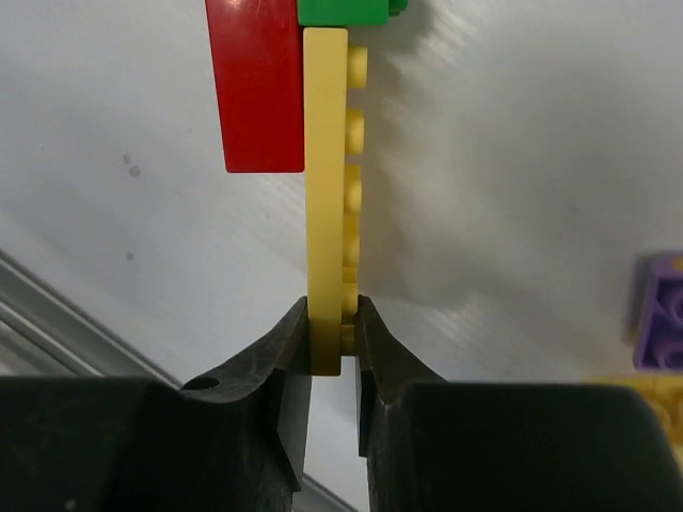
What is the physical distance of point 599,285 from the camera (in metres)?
0.135

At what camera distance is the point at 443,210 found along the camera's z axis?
138mm

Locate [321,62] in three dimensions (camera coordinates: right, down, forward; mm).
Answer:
(-6, -41, 89)

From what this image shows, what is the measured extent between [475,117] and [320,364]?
8.8cm

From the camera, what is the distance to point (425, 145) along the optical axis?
0.434ft

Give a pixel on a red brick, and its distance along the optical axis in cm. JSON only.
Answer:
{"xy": [256, 85], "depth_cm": 9.2}

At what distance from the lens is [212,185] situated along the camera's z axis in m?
0.156

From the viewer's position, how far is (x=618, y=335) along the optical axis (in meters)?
0.139

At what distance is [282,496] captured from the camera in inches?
3.31

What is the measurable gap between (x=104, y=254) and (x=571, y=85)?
18.9 cm

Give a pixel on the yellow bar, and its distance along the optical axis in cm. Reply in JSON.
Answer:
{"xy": [324, 160], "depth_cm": 9.9}

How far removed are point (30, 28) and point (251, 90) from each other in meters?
0.119

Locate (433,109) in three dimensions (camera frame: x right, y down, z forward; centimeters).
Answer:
(2.5, -4.4, 12.8)

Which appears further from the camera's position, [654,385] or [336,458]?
[336,458]

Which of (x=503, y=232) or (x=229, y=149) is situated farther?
(x=503, y=232)

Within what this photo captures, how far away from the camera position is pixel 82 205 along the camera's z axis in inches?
6.90

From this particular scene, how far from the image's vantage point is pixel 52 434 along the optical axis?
1.23 inches

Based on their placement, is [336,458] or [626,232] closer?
[626,232]

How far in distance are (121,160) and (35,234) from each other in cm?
6.6
